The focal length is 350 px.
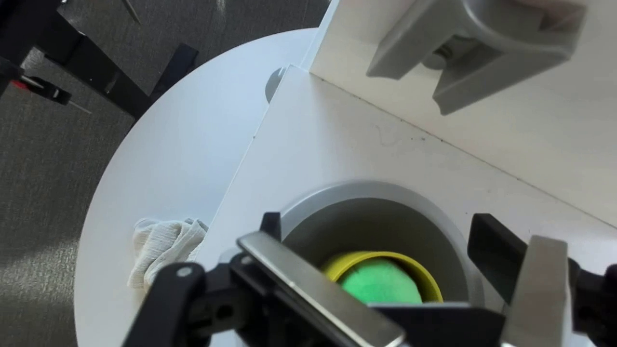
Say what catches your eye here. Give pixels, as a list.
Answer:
- grey bracket (482,48)

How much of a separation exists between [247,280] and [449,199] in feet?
0.594

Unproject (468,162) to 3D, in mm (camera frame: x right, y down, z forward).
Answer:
(110, -9, 246)

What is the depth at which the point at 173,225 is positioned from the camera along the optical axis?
1.970 ft

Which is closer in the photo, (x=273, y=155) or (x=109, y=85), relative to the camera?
(x=273, y=155)

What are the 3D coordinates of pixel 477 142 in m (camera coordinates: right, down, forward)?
(0.109, -0.022, 0.230)

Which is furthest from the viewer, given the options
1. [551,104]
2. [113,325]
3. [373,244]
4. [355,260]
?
[113,325]

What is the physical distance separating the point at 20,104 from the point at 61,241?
1.709 feet

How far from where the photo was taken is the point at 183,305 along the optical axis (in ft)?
0.288

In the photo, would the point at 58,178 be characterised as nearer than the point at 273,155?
No

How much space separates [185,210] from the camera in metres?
0.633

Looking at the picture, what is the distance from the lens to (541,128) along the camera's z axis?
0.194 metres

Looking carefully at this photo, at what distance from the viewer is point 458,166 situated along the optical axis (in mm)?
245

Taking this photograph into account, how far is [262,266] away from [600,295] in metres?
0.106

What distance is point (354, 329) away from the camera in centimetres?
7.4

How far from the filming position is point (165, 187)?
635mm

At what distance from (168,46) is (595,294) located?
4.885 ft

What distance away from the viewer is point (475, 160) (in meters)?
0.247
